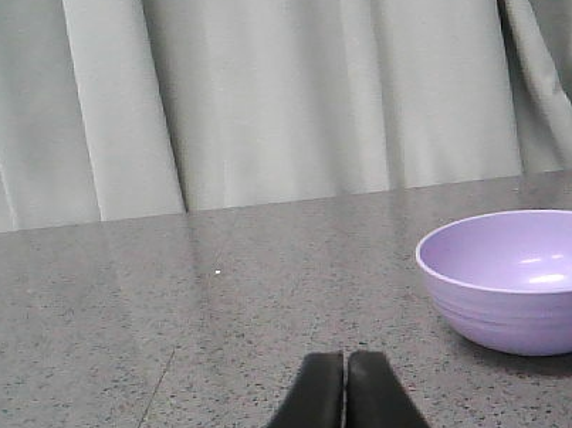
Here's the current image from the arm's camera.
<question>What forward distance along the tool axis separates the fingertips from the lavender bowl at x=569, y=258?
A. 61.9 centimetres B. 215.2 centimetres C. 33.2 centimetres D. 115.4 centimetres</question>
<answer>C</answer>
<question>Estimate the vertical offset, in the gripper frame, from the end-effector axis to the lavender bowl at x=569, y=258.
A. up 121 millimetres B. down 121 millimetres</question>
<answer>B</answer>
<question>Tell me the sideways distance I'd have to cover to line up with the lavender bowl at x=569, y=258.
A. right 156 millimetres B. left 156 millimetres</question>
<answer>A</answer>
